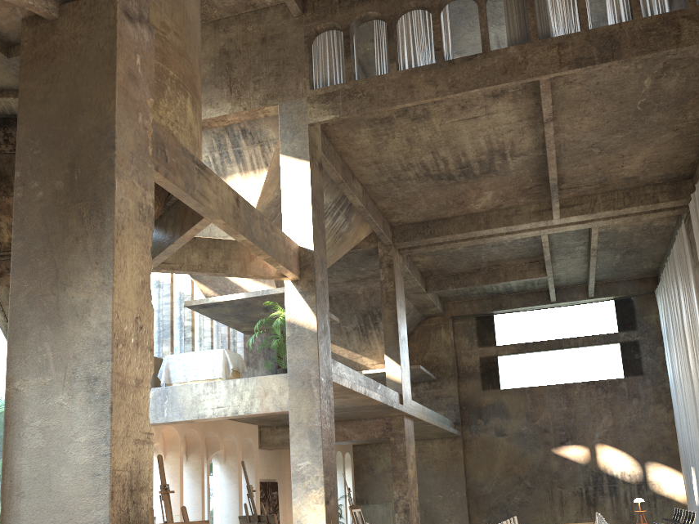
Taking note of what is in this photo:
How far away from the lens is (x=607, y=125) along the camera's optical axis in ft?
52.9

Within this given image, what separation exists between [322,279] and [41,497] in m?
8.26

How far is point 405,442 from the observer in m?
19.2

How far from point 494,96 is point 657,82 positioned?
3208mm

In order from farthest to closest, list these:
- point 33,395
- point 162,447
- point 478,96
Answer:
point 162,447 > point 478,96 > point 33,395

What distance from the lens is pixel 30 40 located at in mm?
7377

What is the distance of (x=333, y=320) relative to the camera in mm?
18387

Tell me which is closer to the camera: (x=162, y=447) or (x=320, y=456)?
(x=320, y=456)

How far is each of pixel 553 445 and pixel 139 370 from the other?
23431 millimetres

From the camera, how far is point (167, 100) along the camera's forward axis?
9.84 m

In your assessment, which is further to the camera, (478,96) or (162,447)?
(162,447)

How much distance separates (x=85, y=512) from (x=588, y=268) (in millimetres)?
22564

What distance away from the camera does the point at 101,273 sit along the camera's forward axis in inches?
250

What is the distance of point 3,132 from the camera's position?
8.98 meters

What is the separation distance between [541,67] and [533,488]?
1839 centimetres

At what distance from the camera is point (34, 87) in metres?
7.19

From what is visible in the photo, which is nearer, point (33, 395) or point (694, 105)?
point (33, 395)

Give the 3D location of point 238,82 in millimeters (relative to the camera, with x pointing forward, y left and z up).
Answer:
(15125, 2232, 3584)

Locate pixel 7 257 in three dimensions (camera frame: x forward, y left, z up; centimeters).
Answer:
(917, 426, 5)

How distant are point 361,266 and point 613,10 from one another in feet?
37.0

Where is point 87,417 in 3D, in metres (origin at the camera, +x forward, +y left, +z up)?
(5.97, 2.19, -1.30)

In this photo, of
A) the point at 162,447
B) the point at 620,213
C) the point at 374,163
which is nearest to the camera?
the point at 162,447

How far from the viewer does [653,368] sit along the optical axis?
26596 millimetres
